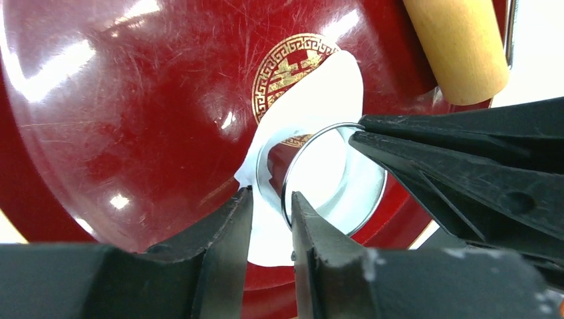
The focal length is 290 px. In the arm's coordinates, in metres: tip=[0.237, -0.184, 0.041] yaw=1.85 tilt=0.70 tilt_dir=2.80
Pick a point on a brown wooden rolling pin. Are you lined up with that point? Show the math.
Brown wooden rolling pin: pixel (455, 23)
Spot straight below the gripper: (248, 173)
Offset right in the image ≈ 0.117 m
Offset up in the image ≈ 0.087 m
Image right, in the arm's axes = (cos(yaw), sin(yaw)) = (cos(1.85), sin(1.85)) = (-0.276, 0.961)
Image up, in the arm's axes = (-sin(yaw), cos(yaw)) = (-0.961, -0.276)
Move = offset right × image right + offset up × image up = 0.117 × (-0.276, 0.961) + 0.087 × (-0.961, -0.276) = (-0.116, 0.088) m
Goal = tip + move = (0.237, -0.184) + (-0.116, 0.088) = (0.121, -0.096) m
Distance to move = √((-0.116)² + 0.088²) = 0.146 m
Lined up (within 0.02 m)? 0.146 ≥ 0.02, so no
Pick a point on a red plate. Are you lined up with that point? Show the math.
Red plate: pixel (143, 81)
Spot straight below the gripper: (248, 173)
Offset right in the image ≈ -0.051 m
Offset up in the image ≈ 0.056 m
Image right, in the arm's axes = (cos(yaw), sin(yaw)) = (cos(1.85), sin(1.85)) = (-0.276, 0.961)
Image up, in the arm's axes = (-sin(yaw), cos(yaw)) = (-0.961, -0.276)
Move = offset right × image right + offset up × image up = -0.051 × (-0.276, 0.961) + 0.056 × (-0.961, -0.276) = (-0.040, -0.064) m
Goal = tip + move = (0.237, -0.184) + (-0.040, -0.064) = (0.197, -0.248) m
Distance to move = √((-0.040)² + (-0.064)²) = 0.075 m
Lined up (within 0.02 m)? 0.075 ≥ 0.02, so no
